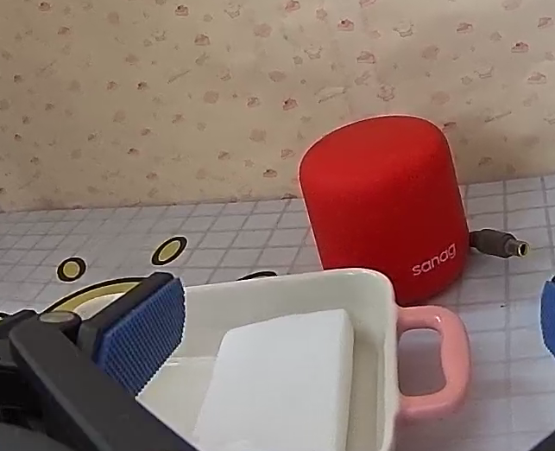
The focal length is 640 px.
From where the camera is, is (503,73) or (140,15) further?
(140,15)

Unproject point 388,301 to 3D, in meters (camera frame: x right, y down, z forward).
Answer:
(0.043, 0.030, 0.253)

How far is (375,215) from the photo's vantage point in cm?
29.1

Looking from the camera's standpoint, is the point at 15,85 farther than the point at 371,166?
Yes

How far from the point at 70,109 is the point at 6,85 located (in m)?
0.063

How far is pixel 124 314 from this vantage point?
11.5cm

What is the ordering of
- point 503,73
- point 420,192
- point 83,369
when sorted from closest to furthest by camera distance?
point 83,369
point 420,192
point 503,73

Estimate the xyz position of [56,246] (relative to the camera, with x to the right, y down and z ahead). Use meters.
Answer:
(-0.168, 0.020, 0.471)

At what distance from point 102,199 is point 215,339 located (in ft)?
0.827

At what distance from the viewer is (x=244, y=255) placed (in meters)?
0.404

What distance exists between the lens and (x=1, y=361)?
8.9cm

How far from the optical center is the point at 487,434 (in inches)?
9.27

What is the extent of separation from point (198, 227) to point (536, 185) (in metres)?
0.229

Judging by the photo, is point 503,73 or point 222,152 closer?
point 503,73

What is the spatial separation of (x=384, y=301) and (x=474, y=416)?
6.0cm

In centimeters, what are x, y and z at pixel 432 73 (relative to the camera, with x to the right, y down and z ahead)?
(9.3, -9.1, 37.3)

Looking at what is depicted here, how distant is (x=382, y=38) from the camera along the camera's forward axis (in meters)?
0.368

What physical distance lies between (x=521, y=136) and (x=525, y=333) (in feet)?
0.502

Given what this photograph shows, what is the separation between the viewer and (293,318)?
0.923 ft

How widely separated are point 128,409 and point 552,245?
0.982 feet

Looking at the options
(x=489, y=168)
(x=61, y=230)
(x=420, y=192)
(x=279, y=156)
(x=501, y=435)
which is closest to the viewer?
(x=501, y=435)

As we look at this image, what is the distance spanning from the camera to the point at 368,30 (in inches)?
14.51

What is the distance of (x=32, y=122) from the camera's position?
0.490m
